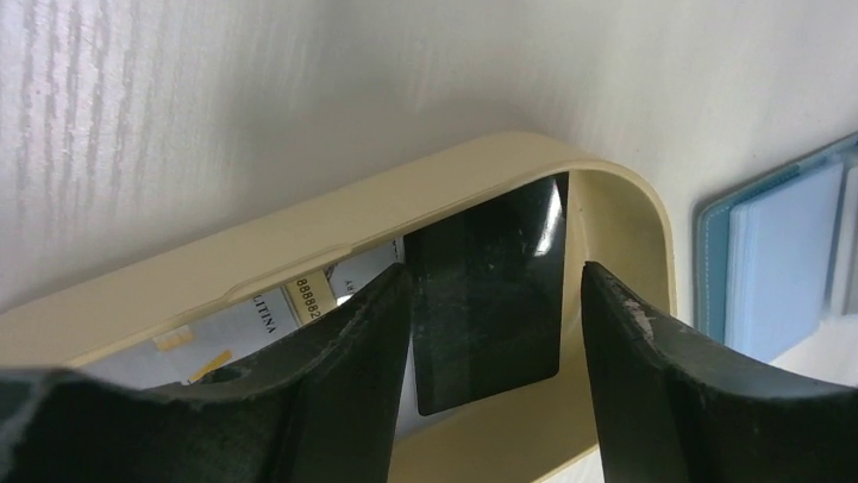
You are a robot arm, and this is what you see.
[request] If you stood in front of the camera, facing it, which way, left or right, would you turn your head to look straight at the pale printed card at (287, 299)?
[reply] Right
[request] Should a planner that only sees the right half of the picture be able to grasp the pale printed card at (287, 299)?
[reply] No
